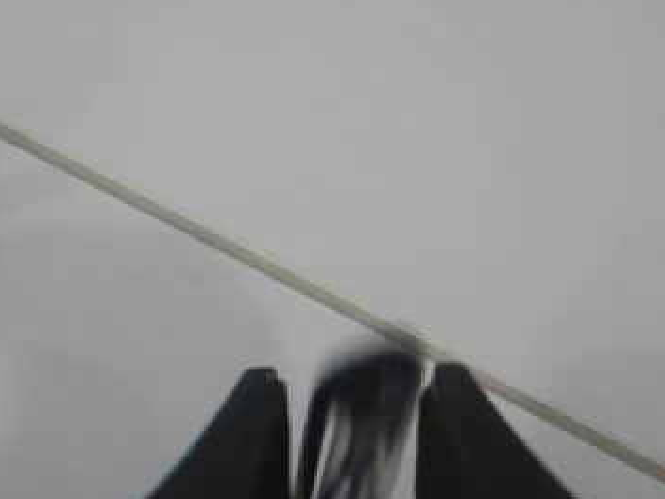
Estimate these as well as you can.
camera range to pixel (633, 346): 33.4 cm.
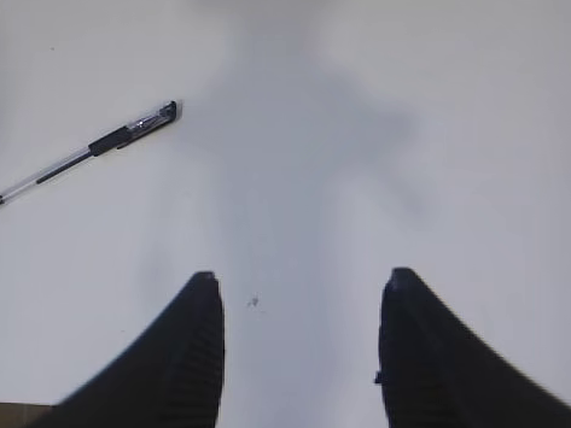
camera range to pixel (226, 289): 40.9 cm.
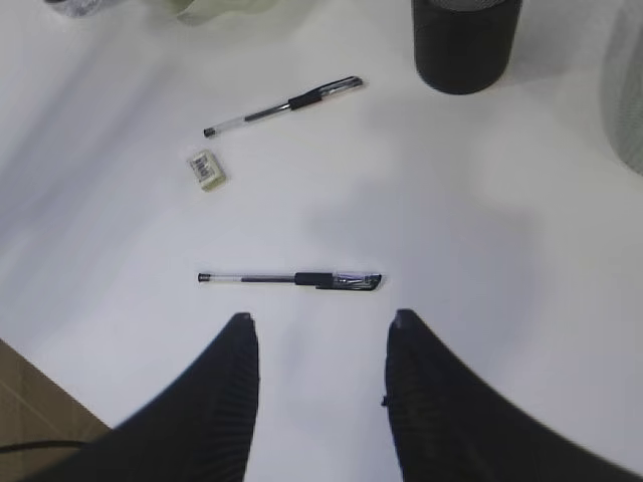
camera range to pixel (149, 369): 40.1 cm.
